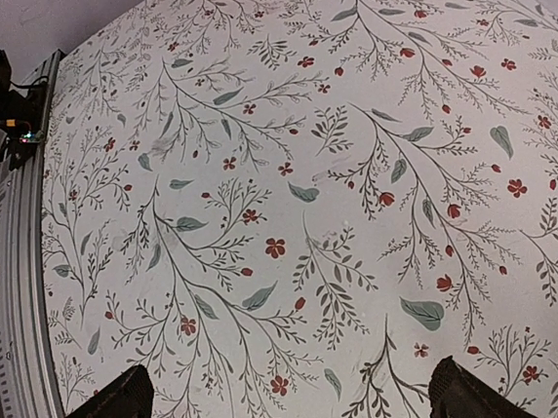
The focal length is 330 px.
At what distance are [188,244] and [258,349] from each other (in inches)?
4.26

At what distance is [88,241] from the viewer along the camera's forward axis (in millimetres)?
318

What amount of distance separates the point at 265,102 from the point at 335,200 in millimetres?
127

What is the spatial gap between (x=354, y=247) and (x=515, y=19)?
13.17 inches

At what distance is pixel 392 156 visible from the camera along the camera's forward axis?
0.845 feet

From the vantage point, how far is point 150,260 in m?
0.285

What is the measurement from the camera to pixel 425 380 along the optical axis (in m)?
0.189

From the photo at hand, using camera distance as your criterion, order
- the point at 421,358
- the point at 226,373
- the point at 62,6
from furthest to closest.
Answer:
the point at 62,6
the point at 226,373
the point at 421,358

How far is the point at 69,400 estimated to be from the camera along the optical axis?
25.3cm

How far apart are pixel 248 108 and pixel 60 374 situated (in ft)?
1.116

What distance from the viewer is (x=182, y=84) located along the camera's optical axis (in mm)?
366

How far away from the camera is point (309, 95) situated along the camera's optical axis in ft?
1.000

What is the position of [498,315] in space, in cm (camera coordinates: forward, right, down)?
(18.9, 15.3, 7.4)

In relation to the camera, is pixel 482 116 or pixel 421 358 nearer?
pixel 421 358

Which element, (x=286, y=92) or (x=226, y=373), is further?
(x=286, y=92)

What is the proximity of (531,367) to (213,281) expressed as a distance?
25.2 centimetres

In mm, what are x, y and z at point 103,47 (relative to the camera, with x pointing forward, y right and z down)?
(485, -310, -286)

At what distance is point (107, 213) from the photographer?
32.3 centimetres

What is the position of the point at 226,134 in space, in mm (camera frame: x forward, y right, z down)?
(314, -50, -72)

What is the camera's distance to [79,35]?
574 millimetres

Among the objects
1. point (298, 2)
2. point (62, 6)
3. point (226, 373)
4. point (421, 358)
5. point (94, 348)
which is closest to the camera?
point (421, 358)

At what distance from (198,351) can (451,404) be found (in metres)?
0.207
